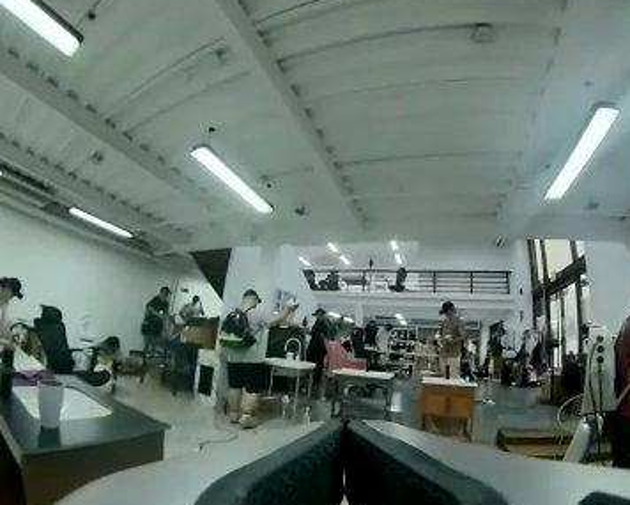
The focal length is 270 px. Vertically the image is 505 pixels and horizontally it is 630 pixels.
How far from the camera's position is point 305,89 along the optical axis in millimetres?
1962

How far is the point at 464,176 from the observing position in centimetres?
260.5

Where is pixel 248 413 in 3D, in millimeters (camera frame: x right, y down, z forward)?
(-836, 1907, 2839)

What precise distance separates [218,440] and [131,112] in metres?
3.254

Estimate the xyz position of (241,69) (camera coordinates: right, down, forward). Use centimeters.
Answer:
(-55.6, -135.9, 182.4)

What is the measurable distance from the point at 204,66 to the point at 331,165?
1.449m

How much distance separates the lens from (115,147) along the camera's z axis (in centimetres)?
249.0

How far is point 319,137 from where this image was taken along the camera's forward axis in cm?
244.6

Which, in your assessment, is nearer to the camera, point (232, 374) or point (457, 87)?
point (457, 87)

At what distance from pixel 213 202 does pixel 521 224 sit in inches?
168.39

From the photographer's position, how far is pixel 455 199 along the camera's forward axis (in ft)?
9.963

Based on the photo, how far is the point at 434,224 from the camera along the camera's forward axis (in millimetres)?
3599

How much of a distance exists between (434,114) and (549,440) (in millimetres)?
3460

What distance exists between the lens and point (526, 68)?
1.346 metres

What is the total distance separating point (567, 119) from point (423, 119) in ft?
3.986

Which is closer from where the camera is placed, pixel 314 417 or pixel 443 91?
pixel 443 91

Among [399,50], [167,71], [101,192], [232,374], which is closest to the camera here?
[399,50]

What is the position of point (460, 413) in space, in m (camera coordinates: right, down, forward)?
(1.564, 1.715, 2.305)

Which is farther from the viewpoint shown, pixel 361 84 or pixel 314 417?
pixel 314 417

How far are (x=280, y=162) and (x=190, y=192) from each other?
4.513ft

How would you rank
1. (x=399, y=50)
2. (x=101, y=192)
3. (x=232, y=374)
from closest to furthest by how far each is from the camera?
1. (x=399, y=50)
2. (x=232, y=374)
3. (x=101, y=192)

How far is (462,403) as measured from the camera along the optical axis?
233.7cm

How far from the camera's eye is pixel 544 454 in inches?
63.23
